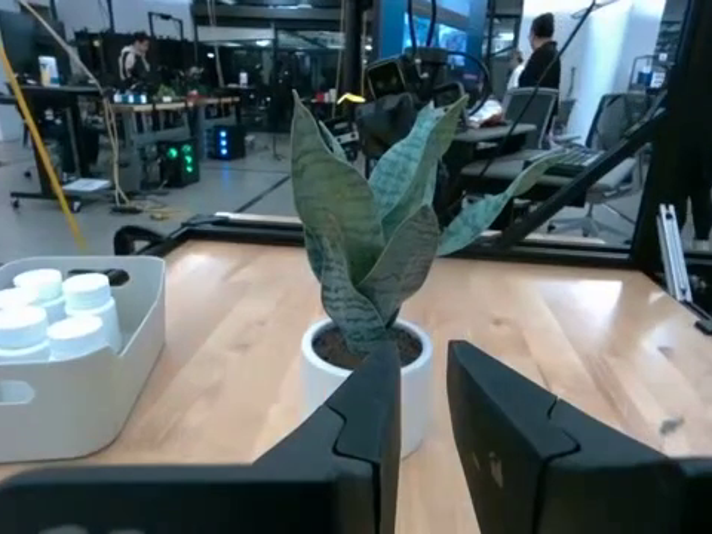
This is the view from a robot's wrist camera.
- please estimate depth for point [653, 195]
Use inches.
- 27 in
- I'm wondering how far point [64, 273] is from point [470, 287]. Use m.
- 0.47 m
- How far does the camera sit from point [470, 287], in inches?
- 25 in
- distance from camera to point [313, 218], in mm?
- 274 mm
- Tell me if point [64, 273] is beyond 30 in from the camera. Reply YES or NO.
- NO
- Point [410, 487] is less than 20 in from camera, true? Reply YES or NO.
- YES
